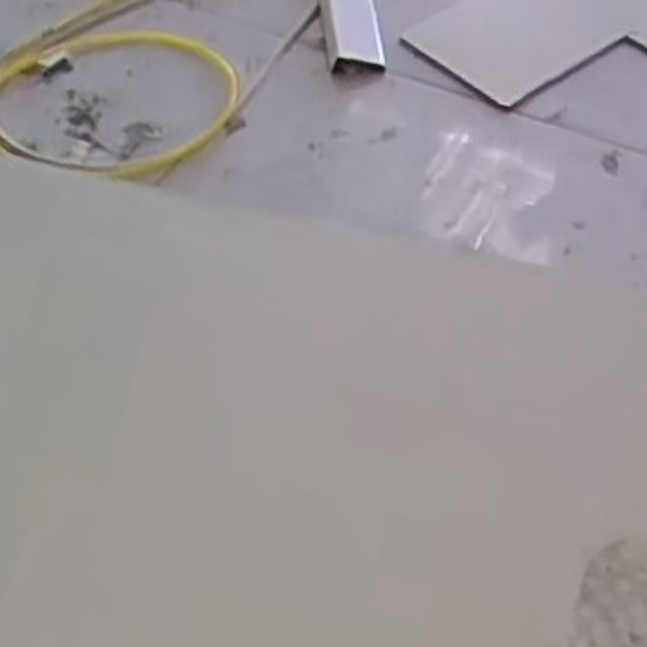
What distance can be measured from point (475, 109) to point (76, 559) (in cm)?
64.9

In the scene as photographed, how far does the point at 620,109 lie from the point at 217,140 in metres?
0.469

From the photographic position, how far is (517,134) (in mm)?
1192

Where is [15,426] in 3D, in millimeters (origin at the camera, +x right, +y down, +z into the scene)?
(-293, 98, 1059)

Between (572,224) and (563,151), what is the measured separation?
10.0 centimetres

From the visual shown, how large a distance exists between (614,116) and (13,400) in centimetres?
72.6

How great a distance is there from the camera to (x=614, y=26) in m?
1.377

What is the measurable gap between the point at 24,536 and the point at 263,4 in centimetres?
74.3

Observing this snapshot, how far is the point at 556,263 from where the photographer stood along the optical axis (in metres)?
1.140

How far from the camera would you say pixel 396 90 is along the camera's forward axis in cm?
127.8

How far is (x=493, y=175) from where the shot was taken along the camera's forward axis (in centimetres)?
114.3

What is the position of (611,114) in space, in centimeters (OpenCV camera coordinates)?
(33.4, -24.3, 122.4)

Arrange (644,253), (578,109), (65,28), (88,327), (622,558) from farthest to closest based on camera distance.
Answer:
(65,28)
(578,109)
(644,253)
(88,327)
(622,558)

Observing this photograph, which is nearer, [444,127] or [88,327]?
[88,327]

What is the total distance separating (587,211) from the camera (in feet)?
3.755

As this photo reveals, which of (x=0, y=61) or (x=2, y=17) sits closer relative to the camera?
(x=0, y=61)

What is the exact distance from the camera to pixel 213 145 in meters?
1.229

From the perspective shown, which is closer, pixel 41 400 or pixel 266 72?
pixel 41 400

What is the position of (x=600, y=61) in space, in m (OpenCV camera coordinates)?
(0.339, -0.321, 1.290)

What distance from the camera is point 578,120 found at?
1.217 meters

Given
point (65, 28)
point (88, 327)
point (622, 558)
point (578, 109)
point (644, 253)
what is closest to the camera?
point (622, 558)

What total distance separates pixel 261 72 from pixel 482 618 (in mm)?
838

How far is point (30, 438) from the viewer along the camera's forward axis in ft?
3.484
